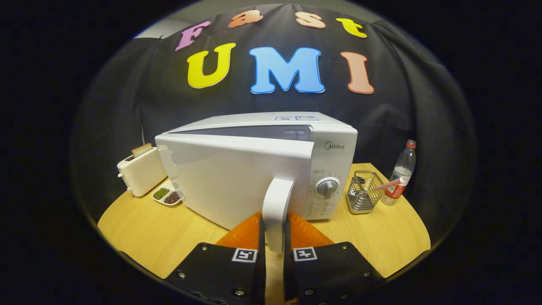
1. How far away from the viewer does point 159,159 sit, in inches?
18
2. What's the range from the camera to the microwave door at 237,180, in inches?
6
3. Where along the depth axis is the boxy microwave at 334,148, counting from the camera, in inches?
7
